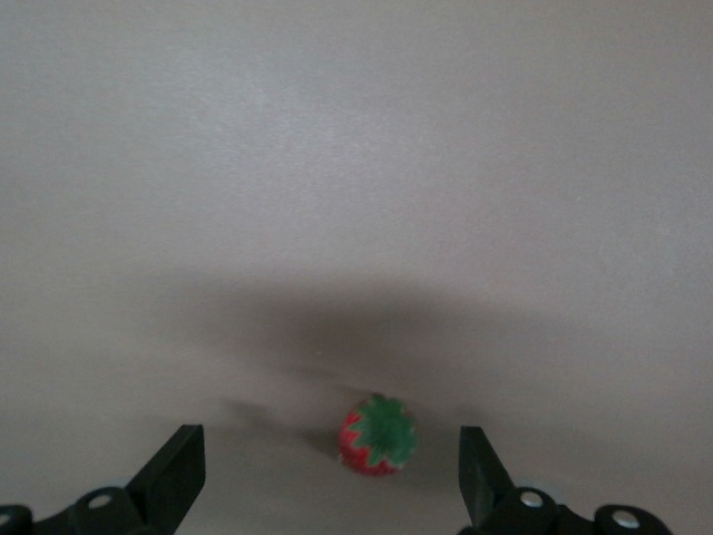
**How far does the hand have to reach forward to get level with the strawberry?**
10 millimeters in the pointing direction.

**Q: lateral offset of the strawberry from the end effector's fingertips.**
About 17 millimeters to the right.

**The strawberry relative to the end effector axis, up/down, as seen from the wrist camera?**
I'd say 6 millimeters down.

